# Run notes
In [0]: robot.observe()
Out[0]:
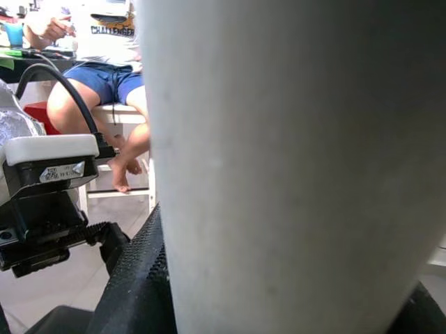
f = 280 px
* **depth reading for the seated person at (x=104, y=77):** 39.9 inches
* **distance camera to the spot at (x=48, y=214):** 7.5 inches
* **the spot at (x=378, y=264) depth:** 2.0 inches
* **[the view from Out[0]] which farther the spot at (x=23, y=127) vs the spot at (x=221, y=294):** the spot at (x=23, y=127)
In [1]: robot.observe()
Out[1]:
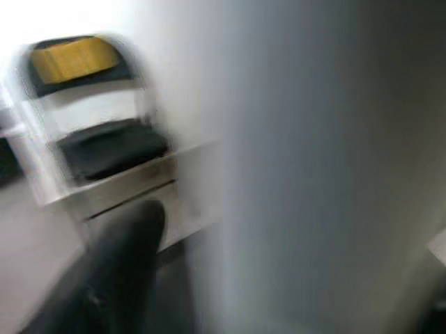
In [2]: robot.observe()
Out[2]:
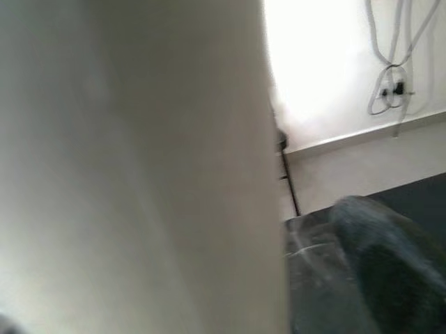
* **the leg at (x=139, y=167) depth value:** 1.5 inches
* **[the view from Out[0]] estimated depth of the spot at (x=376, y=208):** 1.8 inches
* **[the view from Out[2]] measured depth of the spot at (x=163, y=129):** 1.5 inches
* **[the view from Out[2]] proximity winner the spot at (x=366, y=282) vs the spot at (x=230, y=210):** the spot at (x=230, y=210)
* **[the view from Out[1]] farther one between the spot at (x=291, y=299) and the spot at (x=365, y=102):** the spot at (x=291, y=299)
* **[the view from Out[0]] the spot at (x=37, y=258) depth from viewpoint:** 7.7 inches
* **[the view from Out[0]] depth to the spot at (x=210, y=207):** 2.0 inches
